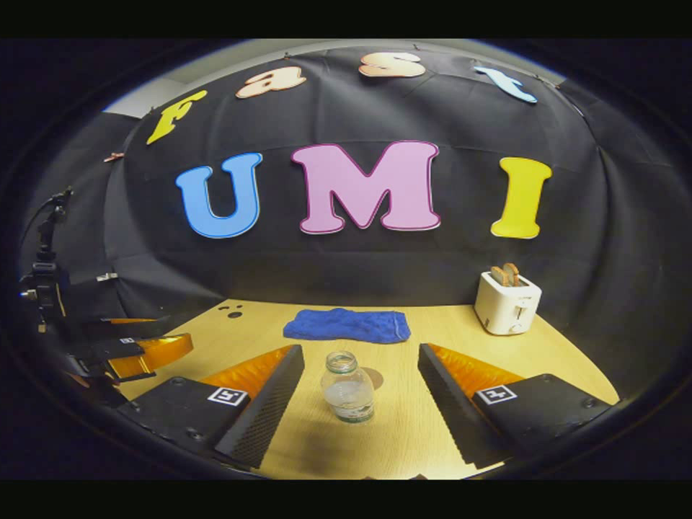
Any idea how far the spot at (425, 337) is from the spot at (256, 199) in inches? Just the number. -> 24.1
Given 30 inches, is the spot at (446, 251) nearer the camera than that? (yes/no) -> Yes.
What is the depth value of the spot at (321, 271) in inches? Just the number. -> 24.6
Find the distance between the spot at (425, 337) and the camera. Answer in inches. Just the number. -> 19.2
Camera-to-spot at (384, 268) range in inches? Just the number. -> 23.5
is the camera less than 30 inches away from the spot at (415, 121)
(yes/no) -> Yes.
